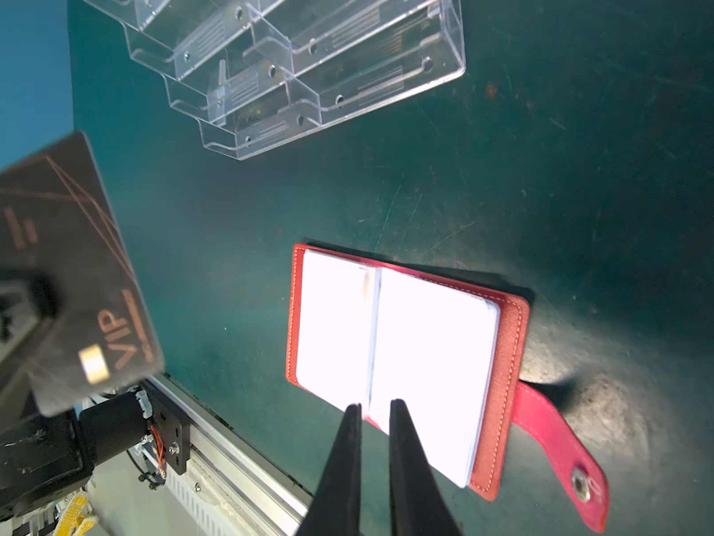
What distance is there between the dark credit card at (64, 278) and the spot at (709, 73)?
approx. 24.1 cm
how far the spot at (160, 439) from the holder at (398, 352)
approx. 37.4 cm
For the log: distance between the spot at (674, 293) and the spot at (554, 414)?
approx. 6.7 cm
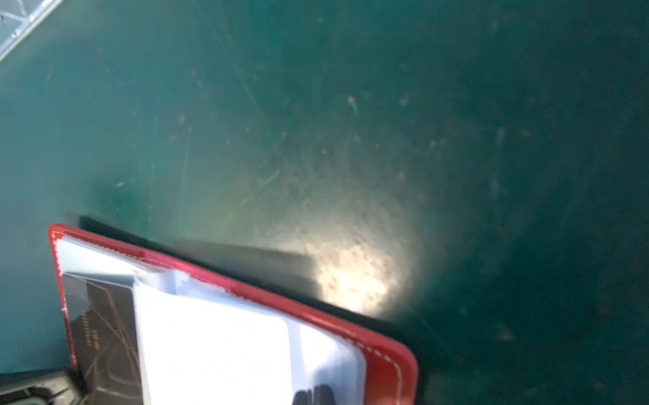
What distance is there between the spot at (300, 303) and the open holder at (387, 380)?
approx. 3.0 cm
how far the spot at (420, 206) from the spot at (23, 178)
approx. 18.7 cm
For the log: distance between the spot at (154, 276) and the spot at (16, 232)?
approx. 12.1 cm
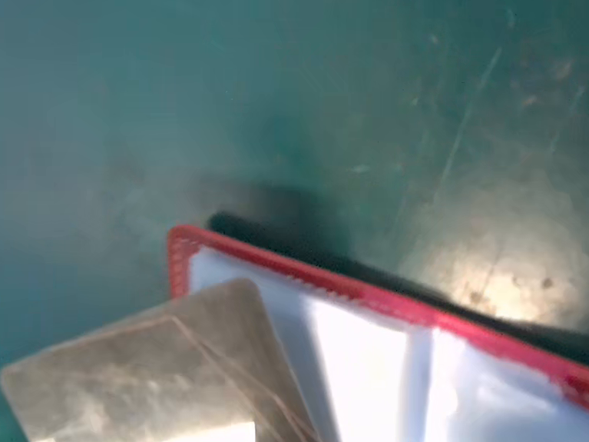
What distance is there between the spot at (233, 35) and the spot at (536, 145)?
approx. 7.2 cm
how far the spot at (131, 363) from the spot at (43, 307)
approx. 13.3 cm
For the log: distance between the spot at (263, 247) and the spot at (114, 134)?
approx. 6.1 cm
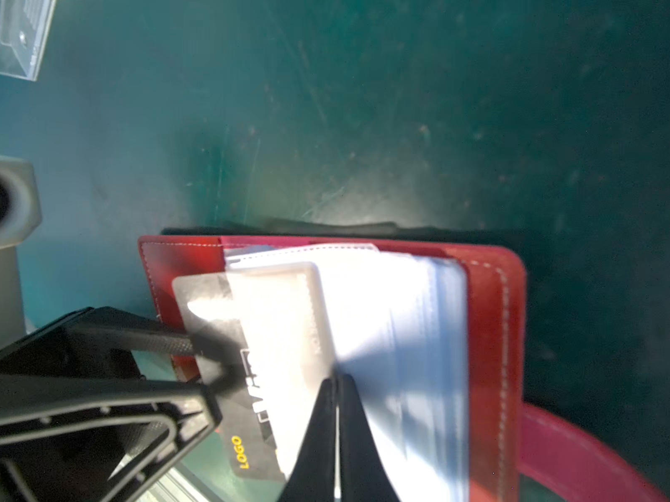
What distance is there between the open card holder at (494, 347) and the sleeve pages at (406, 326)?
approx. 2.1 cm
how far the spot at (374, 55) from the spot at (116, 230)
approx. 16.7 cm
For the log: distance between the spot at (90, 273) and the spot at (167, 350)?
approx. 11.9 cm
